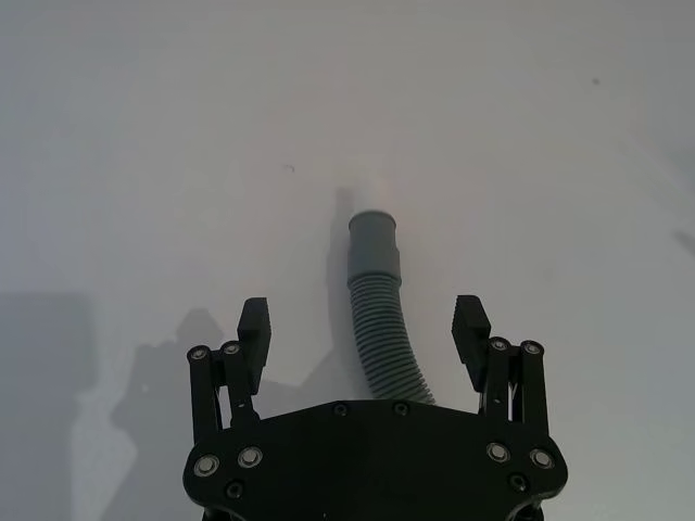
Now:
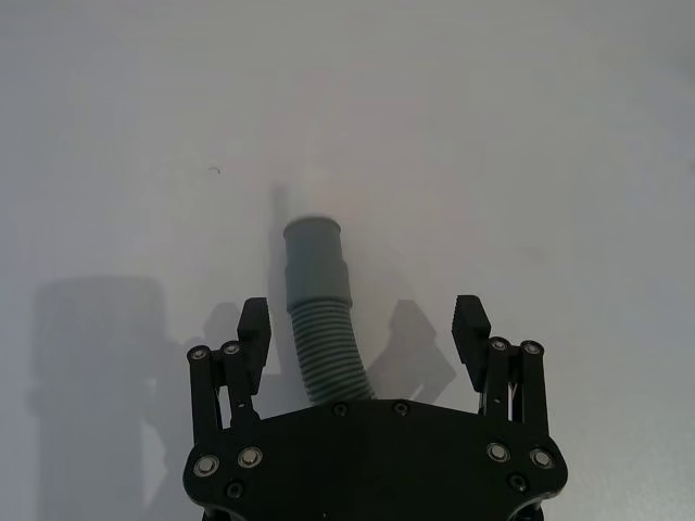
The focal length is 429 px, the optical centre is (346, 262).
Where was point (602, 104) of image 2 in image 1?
[611, 172]
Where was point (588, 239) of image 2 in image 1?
[593, 272]
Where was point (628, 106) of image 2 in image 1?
[631, 177]
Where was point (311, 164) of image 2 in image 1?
[374, 175]
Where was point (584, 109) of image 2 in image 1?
[598, 172]
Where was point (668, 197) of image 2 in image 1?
[658, 251]
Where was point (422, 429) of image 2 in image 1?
on the gripper
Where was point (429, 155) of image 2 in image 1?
[472, 185]
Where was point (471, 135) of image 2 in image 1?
[507, 176]
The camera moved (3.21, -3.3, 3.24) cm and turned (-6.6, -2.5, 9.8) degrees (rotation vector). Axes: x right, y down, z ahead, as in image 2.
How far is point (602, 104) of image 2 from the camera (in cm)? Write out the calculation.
In image 1: (611, 172)
Lens distortion: small
Without the rotation = (611, 172) rotated by (6.6, 2.5, -9.8) degrees = (623, 67)
Parallax in y = 67 − 104 = -37 px
Pixels from centre = 67 − 262 = -195 px
Depth = (focal length × move down − pixels from centre × move ahead) ÷ parallax = (429 × (-3.3) − (-195) × 3.24) ÷ (-37) = (-1415.7 − (-631.8)) ÷ (-37) = -783.9 ÷ (-37) = 21.2 cm
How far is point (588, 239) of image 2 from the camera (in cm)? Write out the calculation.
In image 1: (593, 272)
Lens distortion: small
Without the rotation = (593, 272) rotated by (6.6, 2.5, -9.8) degrees = (615, 177)
Parallax in y = 177 − 239 = -62 px
Pixels from centre = 177 − 262 = -85 px
Depth = (focal length × move down − pixels from centre × move ahead) ÷ parallax = (429 × (-3.3) − (-85) × 3.24) ÷ (-62) = (-1415.7 − (-275.4)) ÷ (-62) = -1140.3 ÷ (-62) = 18.4 cm
